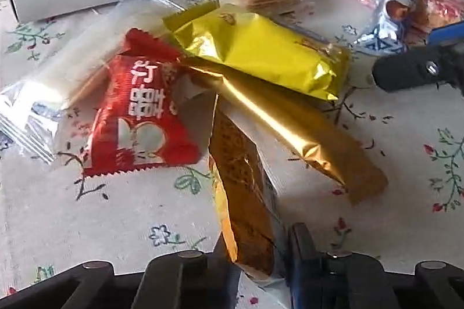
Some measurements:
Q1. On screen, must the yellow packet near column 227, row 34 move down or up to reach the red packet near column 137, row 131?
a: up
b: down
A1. b

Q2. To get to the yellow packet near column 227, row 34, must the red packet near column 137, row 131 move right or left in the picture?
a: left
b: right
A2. b

